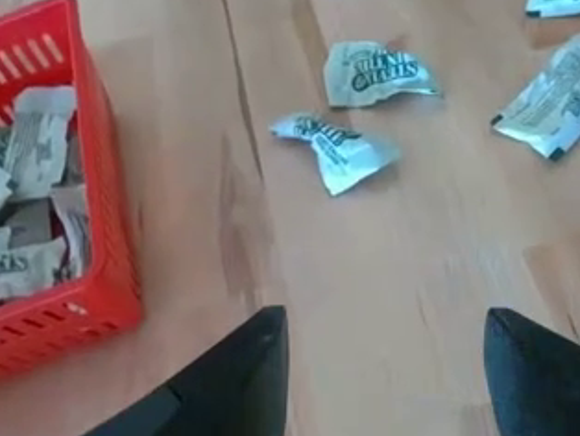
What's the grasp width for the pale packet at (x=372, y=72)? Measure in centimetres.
2.5 cm
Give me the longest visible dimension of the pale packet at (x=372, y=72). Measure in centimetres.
4.9 cm
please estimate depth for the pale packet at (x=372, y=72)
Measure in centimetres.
26.5 cm
